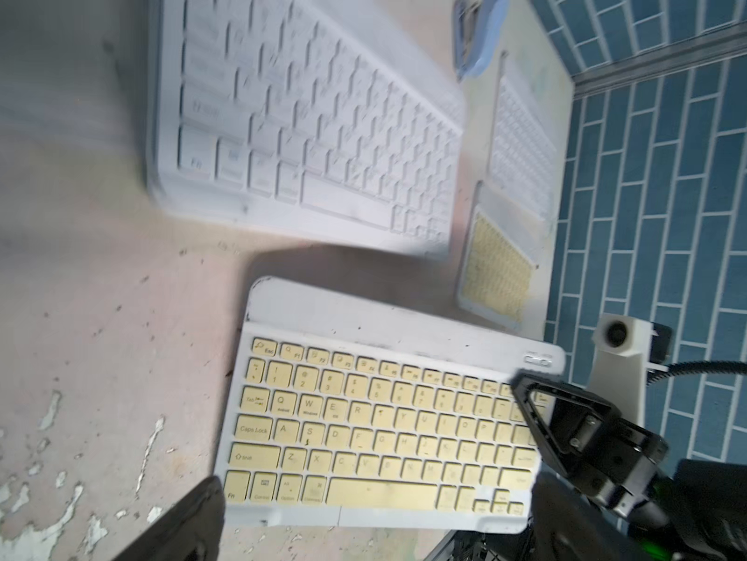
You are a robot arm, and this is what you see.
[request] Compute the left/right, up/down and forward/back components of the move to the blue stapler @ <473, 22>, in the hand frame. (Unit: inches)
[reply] right 3.7, then up 6.9, then forward 12.8
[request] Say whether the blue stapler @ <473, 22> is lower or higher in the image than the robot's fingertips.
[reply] higher
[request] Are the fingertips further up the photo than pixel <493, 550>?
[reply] yes
